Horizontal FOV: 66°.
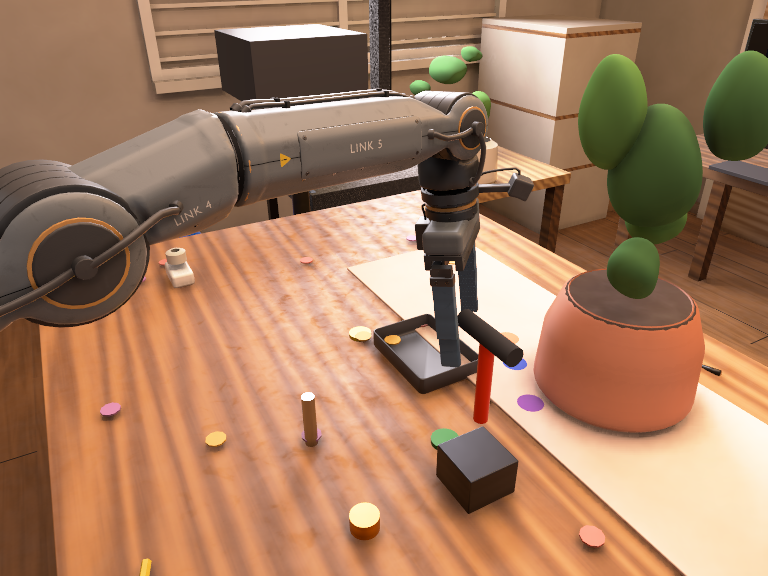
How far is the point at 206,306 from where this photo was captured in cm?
128.2

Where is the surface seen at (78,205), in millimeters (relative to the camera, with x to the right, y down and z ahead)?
(-206, -56, 398)

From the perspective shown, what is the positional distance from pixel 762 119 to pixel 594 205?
2934 mm

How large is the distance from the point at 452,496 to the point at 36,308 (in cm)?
60.1

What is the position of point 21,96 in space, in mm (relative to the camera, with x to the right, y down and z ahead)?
(-1612, -851, 2632)

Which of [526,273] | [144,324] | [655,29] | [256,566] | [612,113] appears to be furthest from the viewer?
[655,29]

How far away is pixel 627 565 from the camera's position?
0.726 metres

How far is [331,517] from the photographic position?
792mm

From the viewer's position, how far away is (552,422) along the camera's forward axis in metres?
0.940

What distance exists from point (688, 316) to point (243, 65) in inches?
48.83

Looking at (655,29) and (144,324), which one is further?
(655,29)

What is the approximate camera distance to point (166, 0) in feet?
9.009

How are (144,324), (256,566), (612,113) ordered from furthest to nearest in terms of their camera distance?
(144,324) → (612,113) → (256,566)

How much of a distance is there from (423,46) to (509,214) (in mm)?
1117

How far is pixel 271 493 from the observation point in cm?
82.9

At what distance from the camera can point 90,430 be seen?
944 mm

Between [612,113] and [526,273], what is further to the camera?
[526,273]

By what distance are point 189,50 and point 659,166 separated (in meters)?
2.665

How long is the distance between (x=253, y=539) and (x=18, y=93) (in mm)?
2639

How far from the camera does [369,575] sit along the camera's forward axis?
0.717 meters

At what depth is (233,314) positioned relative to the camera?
1252 millimetres

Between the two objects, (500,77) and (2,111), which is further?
(500,77)

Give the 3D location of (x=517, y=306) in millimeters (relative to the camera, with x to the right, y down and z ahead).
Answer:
(283, 39, 1256)
